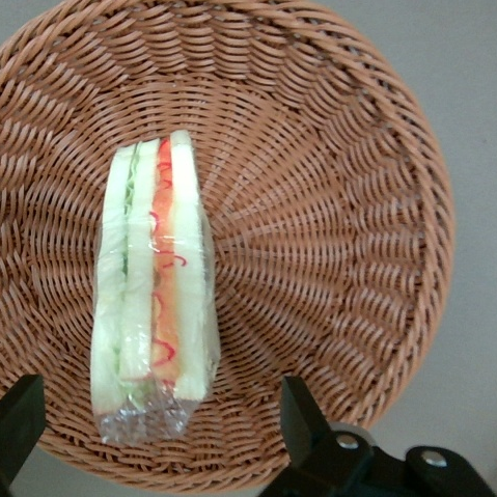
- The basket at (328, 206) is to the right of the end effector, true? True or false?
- true
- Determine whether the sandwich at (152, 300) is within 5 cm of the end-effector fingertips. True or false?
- true
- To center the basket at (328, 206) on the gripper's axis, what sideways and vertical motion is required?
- right by 9.6 cm and up by 6.6 cm
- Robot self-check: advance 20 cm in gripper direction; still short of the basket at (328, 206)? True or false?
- false
